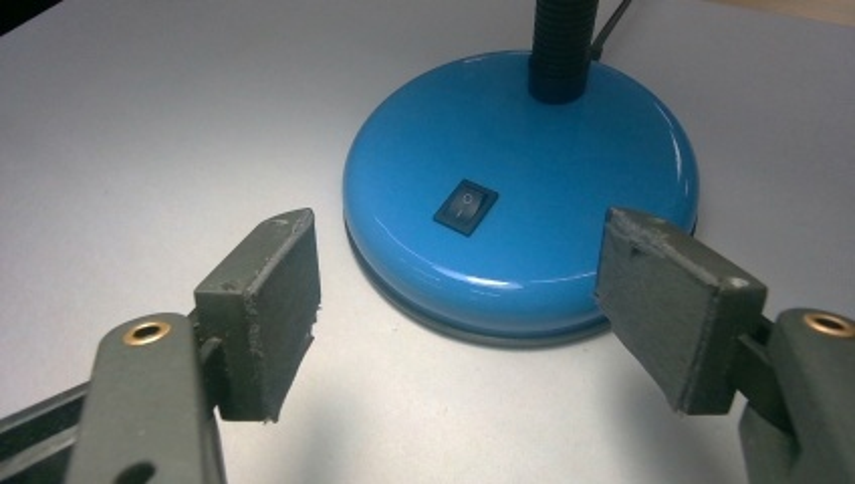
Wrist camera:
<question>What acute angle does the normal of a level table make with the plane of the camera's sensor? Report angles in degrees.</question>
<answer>56</answer>
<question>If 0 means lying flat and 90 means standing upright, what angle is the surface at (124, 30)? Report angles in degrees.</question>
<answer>0</answer>
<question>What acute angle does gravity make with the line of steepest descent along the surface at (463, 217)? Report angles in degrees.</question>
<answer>88</answer>
